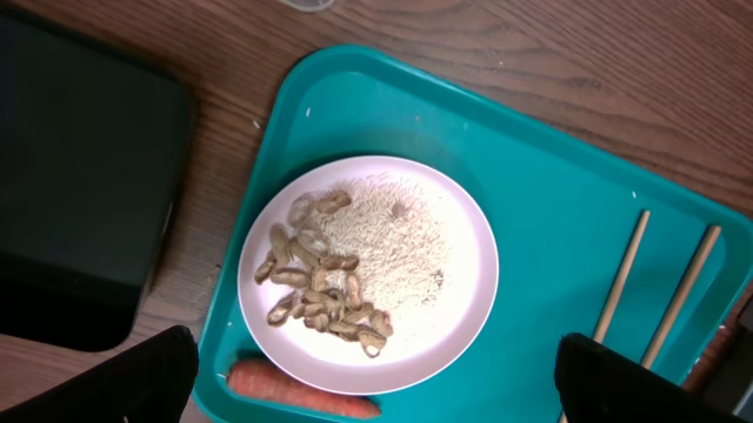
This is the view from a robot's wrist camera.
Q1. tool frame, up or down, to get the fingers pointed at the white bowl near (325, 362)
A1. Down.

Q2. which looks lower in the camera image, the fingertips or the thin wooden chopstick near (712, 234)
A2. The fingertips.

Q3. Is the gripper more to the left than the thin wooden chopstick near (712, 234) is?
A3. Yep.

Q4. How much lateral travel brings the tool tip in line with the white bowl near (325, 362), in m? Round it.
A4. 0.04 metres left.

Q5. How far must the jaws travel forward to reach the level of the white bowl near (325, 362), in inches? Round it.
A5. Approximately 6 inches.

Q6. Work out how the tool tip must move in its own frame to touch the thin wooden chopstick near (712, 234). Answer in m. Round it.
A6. 0.28 metres right, 0.08 metres down, 0.21 metres forward.

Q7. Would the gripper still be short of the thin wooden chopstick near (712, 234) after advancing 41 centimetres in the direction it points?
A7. Nope.

